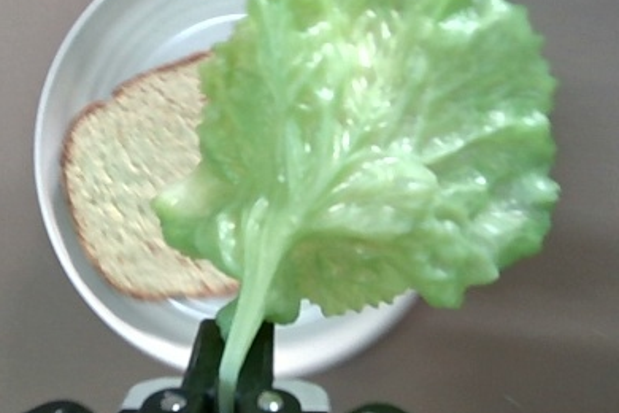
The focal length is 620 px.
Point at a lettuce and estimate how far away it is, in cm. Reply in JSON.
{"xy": [376, 143], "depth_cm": 16.1}
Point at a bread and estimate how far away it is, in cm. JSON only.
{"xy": [134, 140], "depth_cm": 28.9}
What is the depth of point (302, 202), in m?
0.159
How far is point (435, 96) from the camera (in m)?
0.164
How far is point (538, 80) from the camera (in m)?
0.168
